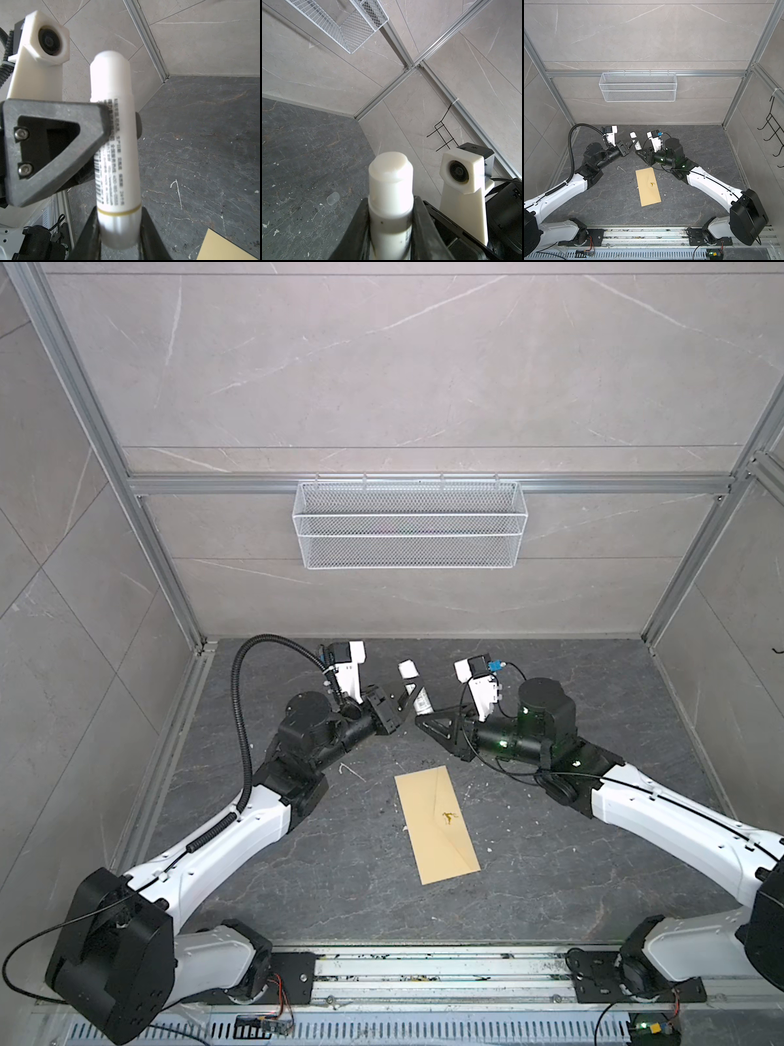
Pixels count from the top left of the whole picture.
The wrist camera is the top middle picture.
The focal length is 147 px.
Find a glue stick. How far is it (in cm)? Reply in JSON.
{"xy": [390, 180], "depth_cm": 6.6}
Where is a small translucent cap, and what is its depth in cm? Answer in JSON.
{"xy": [333, 198], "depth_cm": 42.1}
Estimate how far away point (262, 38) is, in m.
0.364
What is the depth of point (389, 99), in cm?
85.1
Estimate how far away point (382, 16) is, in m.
0.360
